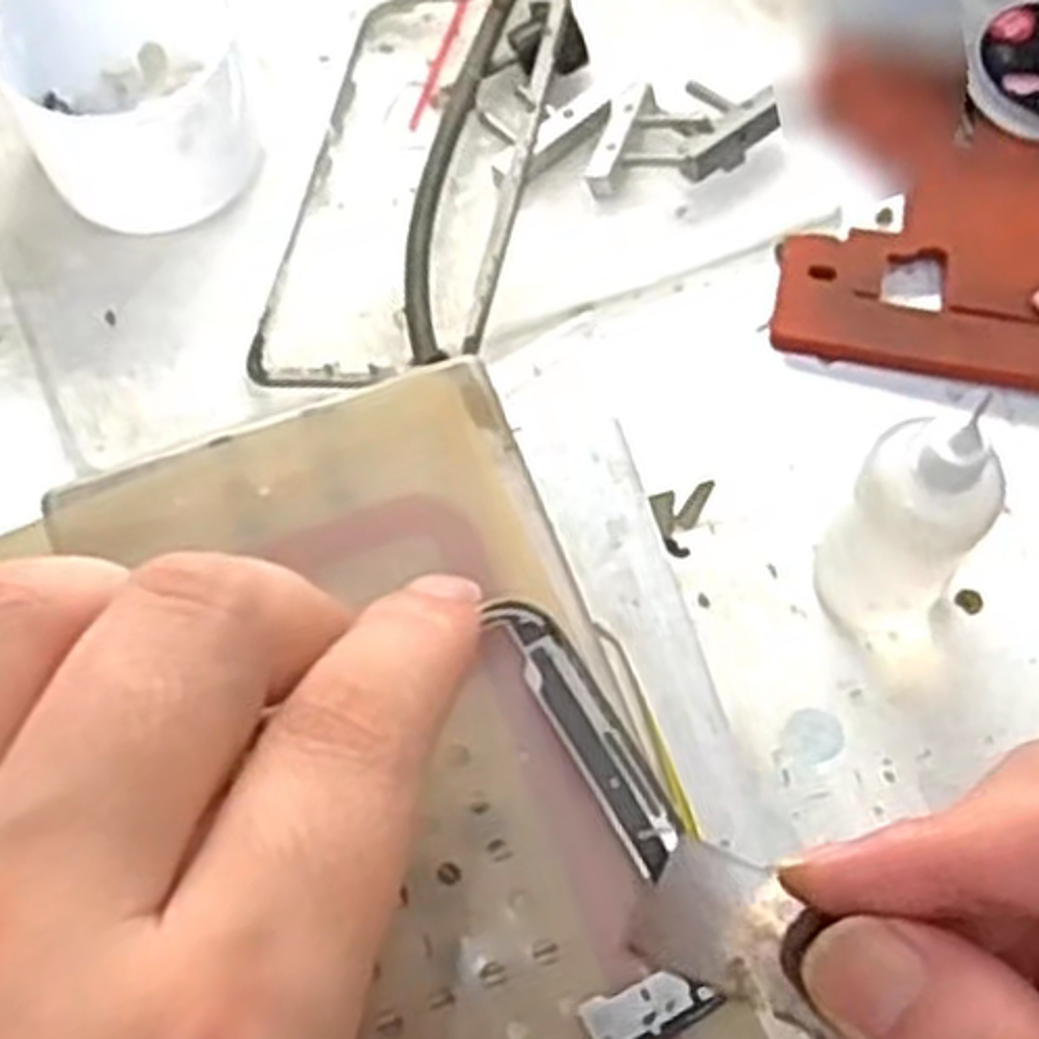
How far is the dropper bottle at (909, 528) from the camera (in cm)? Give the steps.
Opposite edges: (983, 414), (835, 623)
Real size ≈ 6.4 cm
Apparent size = sqrt((983 - 835)^2 + (623 - 414)^2) = 256 px
Focal length ≈ 1430 px
Depth = focal length * real size / apparent size = 1430 * 6.4 / 256 = 35.8 cm
